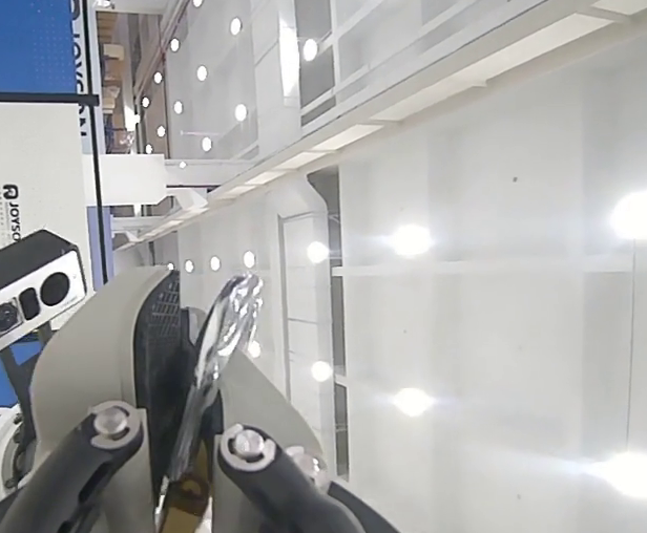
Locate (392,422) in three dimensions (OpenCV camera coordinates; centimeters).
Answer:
(120.3, 273.0, 909.1)

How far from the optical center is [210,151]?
10.826 metres

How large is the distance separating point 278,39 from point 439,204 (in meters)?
4.013

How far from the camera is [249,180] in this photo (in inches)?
394.03

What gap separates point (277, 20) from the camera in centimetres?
920.2

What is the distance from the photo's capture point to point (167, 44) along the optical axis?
11003mm

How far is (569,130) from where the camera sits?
687.3 cm

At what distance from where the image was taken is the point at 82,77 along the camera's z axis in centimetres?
296.6

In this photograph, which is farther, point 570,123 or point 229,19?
point 229,19

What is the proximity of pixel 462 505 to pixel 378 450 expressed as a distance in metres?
1.697

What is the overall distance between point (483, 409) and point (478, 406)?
0.092 meters

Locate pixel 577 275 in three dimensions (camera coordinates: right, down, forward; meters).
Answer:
(3.040, 0.138, 6.997)

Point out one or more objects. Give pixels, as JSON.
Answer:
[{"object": "silver shackle", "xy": [225, 328]}, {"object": "brass lock", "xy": [180, 529]}]

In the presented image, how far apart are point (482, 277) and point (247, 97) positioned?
545.8cm

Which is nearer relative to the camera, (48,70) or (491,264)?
(48,70)

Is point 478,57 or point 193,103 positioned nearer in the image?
point 478,57

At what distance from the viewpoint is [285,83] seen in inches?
363.94

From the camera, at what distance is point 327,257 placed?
9.820m
